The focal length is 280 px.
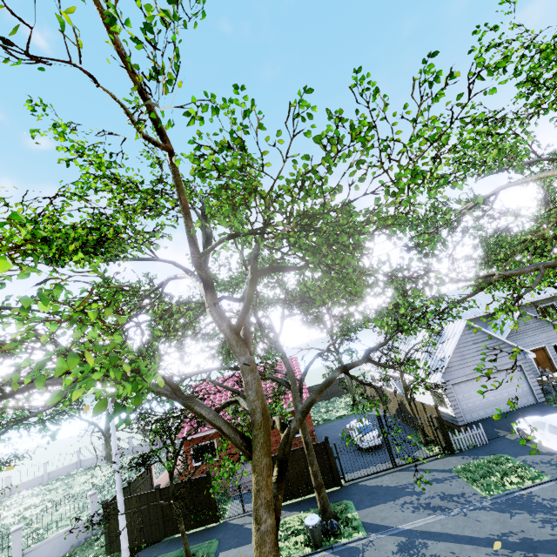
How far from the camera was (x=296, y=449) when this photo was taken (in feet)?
52.8

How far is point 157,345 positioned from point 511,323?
28.9 metres

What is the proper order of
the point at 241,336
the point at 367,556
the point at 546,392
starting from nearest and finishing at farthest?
1. the point at 241,336
2. the point at 367,556
3. the point at 546,392

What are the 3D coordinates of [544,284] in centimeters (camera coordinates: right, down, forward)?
(803, 17, 841)

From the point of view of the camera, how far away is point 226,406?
6.90 meters

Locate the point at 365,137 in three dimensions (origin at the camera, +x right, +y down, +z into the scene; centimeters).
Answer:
(137, -220, 436)

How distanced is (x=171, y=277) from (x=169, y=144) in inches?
236

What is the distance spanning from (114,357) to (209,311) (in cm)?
442

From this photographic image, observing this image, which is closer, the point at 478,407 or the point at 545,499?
the point at 545,499

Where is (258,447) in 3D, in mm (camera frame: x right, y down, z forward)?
(-398, 3293, 5418)

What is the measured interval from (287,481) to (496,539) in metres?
9.55

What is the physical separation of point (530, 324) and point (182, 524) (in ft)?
97.5

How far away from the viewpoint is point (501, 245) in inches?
650

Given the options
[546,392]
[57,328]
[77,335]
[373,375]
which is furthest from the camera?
[373,375]

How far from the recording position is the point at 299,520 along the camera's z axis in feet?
44.8

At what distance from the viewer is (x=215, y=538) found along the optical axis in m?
14.0

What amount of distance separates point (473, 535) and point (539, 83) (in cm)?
1482

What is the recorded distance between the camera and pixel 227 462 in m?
8.12

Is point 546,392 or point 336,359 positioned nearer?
point 546,392

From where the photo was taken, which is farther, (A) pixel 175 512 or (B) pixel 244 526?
(B) pixel 244 526

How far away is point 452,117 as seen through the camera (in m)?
5.27

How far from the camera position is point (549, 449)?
548 inches

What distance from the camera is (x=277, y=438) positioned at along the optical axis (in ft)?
69.8
